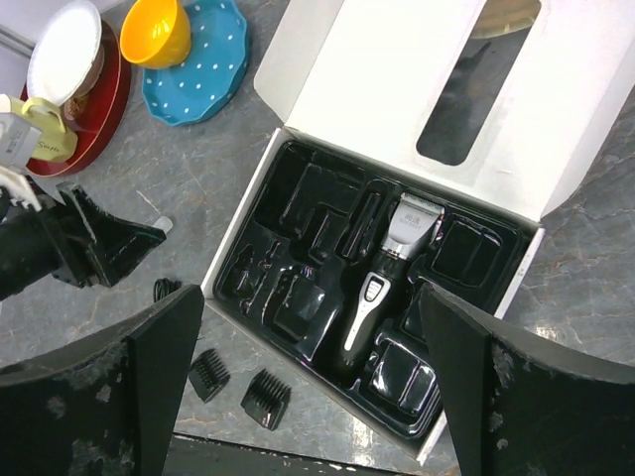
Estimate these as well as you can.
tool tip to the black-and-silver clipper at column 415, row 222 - 0.224 m.
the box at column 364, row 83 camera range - 0.371 m.
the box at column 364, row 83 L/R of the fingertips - Right.
